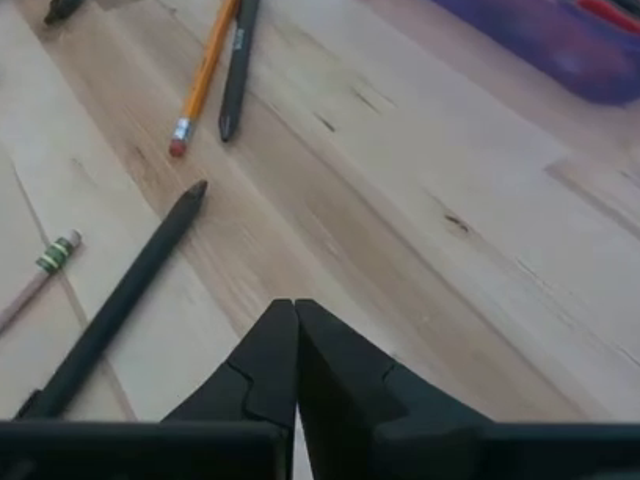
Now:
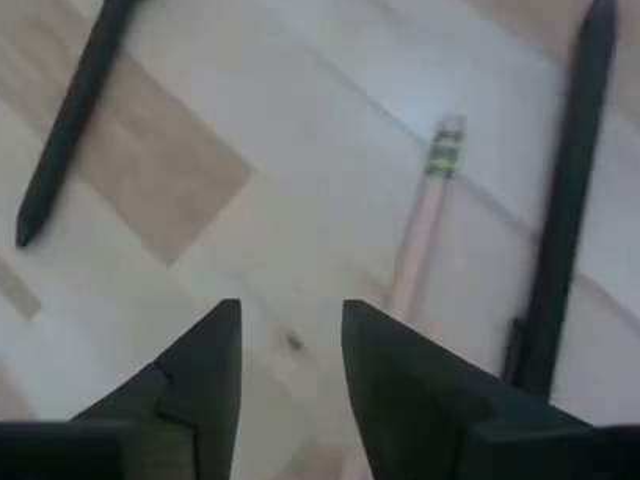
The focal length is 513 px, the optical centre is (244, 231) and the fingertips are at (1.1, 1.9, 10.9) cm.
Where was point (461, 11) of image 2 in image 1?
[119, 175]
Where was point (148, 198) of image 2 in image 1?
out of view
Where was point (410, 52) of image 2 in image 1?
[73, 190]
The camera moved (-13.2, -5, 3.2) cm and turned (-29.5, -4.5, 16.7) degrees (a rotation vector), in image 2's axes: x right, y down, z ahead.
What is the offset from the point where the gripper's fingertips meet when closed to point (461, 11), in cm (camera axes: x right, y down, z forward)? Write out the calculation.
Match in image 1: (119, 175)
Lens distortion: small
With the camera's turn undone = (119, 175) rotated by (29.5, 4.5, -16.7) degrees = (85, -85)
Shift in x = 85 - 461 = -376 px
Pixels from centre = 85 - 244 = -159 px
Depth = (focal length × move right - pixels from centre × move ahead) / shift = (513 × (-13.2) - (-159) × 3.2) / (-376) = (-6771.6 - (-508.8)) / (-376) = -6262.8 / (-376) = 16.7 cm
Right of the camera = (x - centre x) × depth / focal length = (461 - 244) × 16.7 / 513 = 7.1 cm
Down from the camera = (y - centre y) × depth / focal length = (11 - 231) × 16.7 / 513 = -7.2 cm
Offset = (right, down, depth) - fingertips = (7.1, -7.2, 16.7) - (1.1, 1.9, 10.9) = (6.0, -9.1, 5.8) cm
Would the fingertips close on that exact spot? no
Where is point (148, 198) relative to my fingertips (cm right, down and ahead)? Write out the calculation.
Match in image 1: out of view, so can't triangulate
Depth by eye ≈ 18.3 cm
Right of the camera = (x - centre x) × depth / focal length = (148 - 244) × 18.3 / 513 = -3.4 cm
Down from the camera = (y - centre y) × depth / focal length = (198 - 231) × 18.3 / 513 = -1.2 cm
Offset = (right, down, depth) - fingertips = (-3.4, -1.2, 18.3) - (1.1, 1.9, 10.9) = (-4.5, -3.1, 7.4) cm
Would the fingertips close on that exact spot? no
